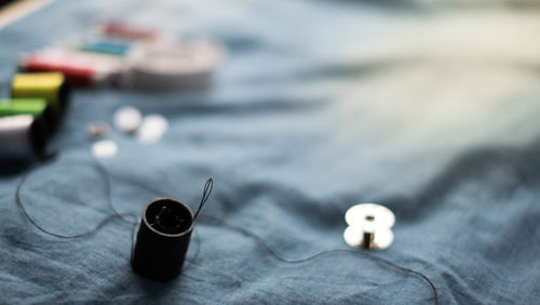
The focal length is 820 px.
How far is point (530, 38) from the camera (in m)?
0.481
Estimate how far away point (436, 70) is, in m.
0.468
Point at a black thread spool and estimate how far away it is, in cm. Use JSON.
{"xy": [162, 239], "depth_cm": 31.7}
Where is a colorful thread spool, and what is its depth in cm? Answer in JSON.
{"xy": [42, 89], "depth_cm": 40.7}
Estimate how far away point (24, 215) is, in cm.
34.0
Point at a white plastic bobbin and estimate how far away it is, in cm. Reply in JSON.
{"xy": [369, 226], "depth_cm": 35.3}
